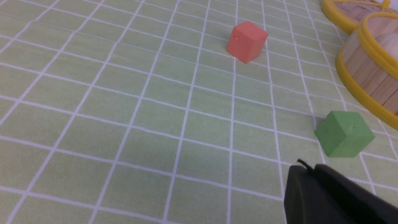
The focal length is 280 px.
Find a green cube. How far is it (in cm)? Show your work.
Position in the image: (345, 133)
Edge pixels: (324, 150), (362, 116)
Size in pixels = sqrt((362 - 324)**2 + (150 - 116)**2) = 51 px
Actual size ~ 5.2 cm
Depth = focal length * actual size / size in pixels = 280 * 5.2 / 51 = 28.5 cm
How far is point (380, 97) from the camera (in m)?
0.349
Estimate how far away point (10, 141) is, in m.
0.210
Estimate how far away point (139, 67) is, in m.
0.310
